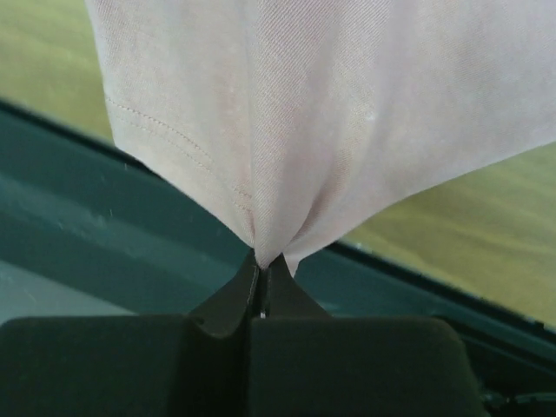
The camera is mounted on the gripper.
Which is closer to where the photo was taken from, the spot at pixel 300,43 or the spot at pixel 448,304?
spot at pixel 300,43

Estimate the distance from the camera to the spot at pixel 16,403. Use millimetres.
29

Depth-wise, which is further back, the spot at pixel 491,355 or the spot at pixel 115,30?
spot at pixel 491,355

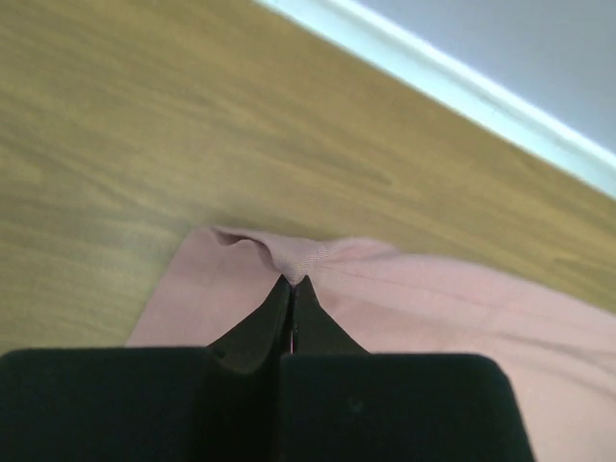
Which is closer to where the photo was taken from, the spot at pixel 320,139 or the spot at pixel 147,289?
spot at pixel 147,289

Estimate the distance from the camera to the spot at pixel 519,169. Use millimetres.
281

Depth-wise, which is further back, the spot at pixel 541,426 or the spot at pixel 239,54?
spot at pixel 541,426

